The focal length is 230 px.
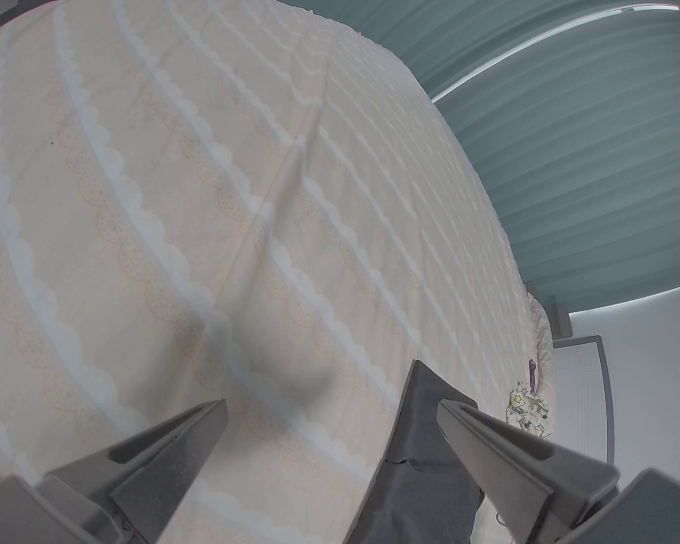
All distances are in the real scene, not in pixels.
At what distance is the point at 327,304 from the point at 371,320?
0.054 m

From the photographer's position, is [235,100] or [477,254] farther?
[477,254]

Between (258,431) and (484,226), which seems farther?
(484,226)

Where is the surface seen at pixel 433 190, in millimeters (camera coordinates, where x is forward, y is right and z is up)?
(443, 191, 169)

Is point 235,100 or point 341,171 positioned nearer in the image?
point 235,100

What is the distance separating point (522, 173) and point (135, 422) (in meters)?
1.729

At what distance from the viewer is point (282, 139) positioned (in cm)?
20.4

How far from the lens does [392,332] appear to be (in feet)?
0.758

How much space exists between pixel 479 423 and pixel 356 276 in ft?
0.544

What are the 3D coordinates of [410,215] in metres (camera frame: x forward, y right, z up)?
(0.332, 0.104, 0.085)

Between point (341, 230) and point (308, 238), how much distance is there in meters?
0.043

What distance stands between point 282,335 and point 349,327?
65 mm

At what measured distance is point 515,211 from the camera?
4.147 ft

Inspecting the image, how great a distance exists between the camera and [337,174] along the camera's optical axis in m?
0.245

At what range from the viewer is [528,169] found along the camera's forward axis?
108.9 cm

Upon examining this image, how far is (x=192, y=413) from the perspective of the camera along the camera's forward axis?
0.219 feet

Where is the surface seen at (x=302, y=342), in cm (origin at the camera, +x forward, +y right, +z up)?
(16.1, -2.7, -5.1)

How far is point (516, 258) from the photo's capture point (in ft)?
4.667

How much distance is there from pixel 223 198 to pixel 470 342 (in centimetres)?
42.6

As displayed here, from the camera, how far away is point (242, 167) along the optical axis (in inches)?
6.60

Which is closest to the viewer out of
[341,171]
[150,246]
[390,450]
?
[150,246]

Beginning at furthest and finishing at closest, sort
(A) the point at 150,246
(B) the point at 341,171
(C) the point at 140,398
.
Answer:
1. (B) the point at 341,171
2. (A) the point at 150,246
3. (C) the point at 140,398

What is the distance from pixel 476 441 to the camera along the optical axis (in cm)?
5.8
